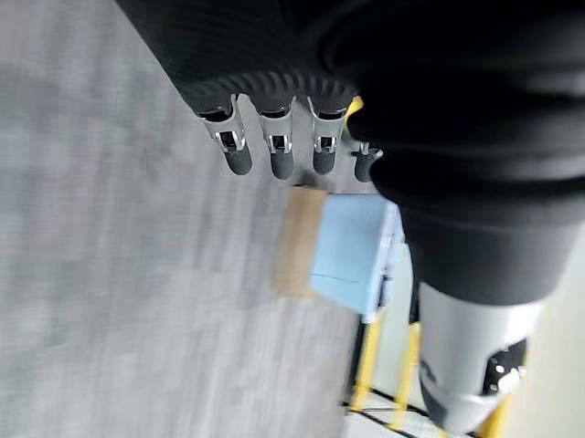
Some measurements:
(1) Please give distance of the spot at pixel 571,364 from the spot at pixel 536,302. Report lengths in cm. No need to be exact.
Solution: 236
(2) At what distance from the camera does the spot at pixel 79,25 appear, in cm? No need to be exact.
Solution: 43
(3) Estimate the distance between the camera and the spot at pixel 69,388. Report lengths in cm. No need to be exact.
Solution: 54
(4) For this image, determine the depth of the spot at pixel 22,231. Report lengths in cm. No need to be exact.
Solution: 43
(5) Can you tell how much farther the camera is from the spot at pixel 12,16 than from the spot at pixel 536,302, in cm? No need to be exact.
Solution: 30
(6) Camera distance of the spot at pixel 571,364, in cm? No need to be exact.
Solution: 167
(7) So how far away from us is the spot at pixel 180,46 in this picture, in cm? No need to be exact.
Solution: 7
